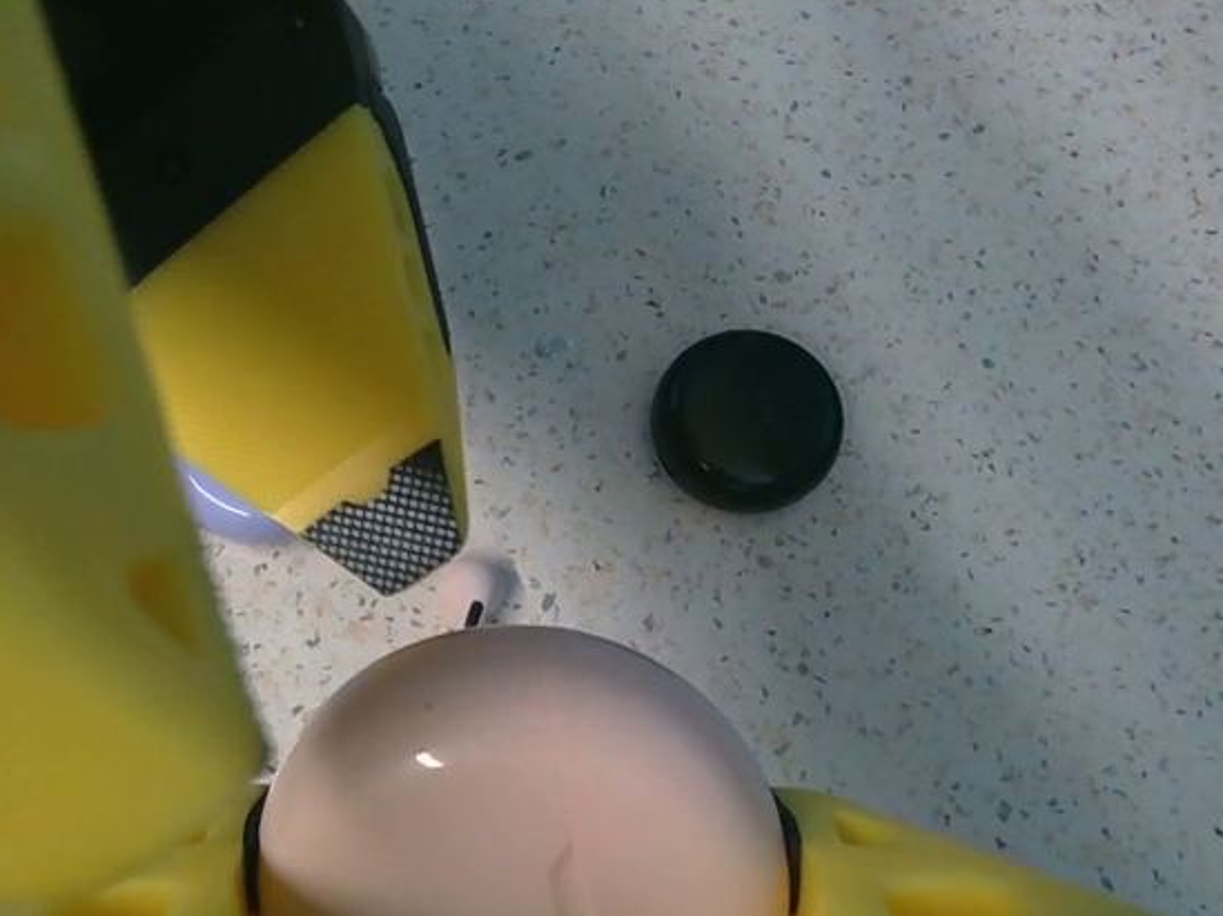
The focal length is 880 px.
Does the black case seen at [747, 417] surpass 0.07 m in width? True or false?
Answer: false
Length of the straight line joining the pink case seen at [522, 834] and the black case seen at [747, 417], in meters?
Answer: roughly 0.171 m
